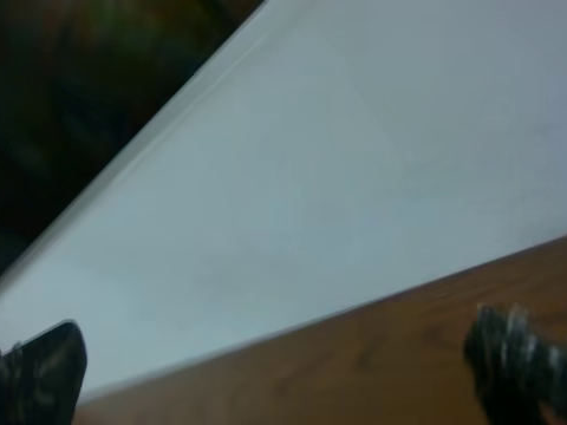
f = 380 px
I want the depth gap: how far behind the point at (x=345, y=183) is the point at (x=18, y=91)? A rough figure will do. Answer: 24 centimeters.
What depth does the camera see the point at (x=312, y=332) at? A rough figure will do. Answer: 58 centimeters.
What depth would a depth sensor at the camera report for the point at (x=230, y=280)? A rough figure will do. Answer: 61 centimeters.
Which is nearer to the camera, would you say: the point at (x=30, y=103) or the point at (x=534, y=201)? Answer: The point at (x=534, y=201).
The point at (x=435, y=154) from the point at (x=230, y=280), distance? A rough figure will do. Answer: 36 centimeters.
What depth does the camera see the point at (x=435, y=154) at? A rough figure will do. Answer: 41 centimeters.
